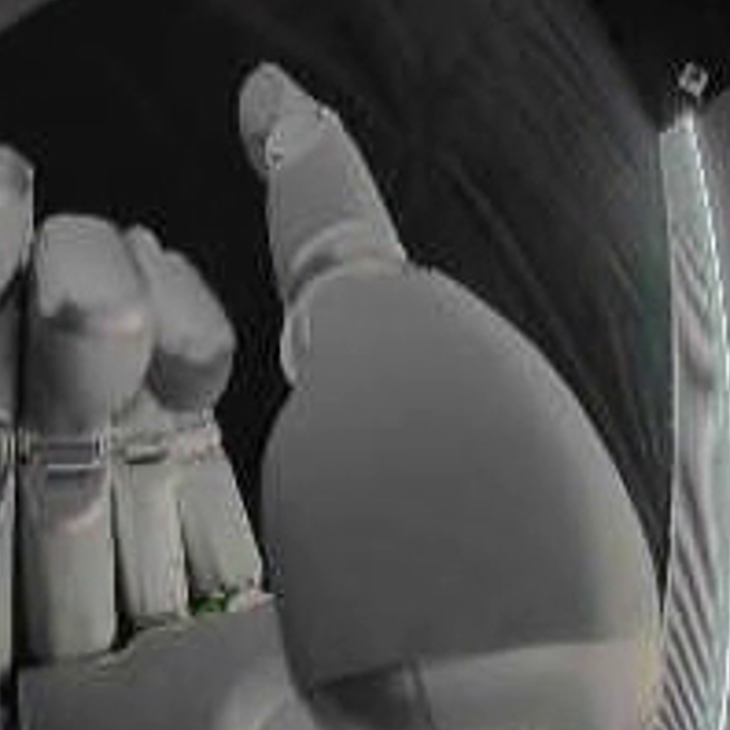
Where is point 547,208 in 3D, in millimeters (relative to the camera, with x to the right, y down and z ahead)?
(508, -332, 1305)

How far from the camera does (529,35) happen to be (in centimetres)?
157.2

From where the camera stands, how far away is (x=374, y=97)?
0.903m

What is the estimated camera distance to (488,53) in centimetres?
129.9

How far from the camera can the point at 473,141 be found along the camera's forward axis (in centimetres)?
110.8

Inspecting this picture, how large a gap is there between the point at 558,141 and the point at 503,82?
0.294 metres

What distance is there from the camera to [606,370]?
1354mm

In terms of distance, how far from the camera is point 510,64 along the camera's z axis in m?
1.380

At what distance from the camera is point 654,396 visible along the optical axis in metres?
1.615

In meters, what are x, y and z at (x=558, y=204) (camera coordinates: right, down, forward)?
(0.565, -0.356, 1.363)

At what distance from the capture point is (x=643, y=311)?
1.709 m

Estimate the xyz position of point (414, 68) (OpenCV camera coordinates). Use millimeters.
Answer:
(123, -515, 1016)

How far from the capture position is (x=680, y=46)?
7.718 feet
